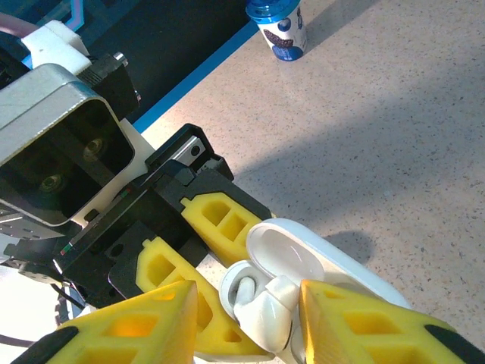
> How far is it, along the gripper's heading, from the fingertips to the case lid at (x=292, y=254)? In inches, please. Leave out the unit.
0.4
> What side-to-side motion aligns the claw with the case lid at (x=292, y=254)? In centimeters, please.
right by 1.5
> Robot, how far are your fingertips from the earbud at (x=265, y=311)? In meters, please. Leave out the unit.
0.007
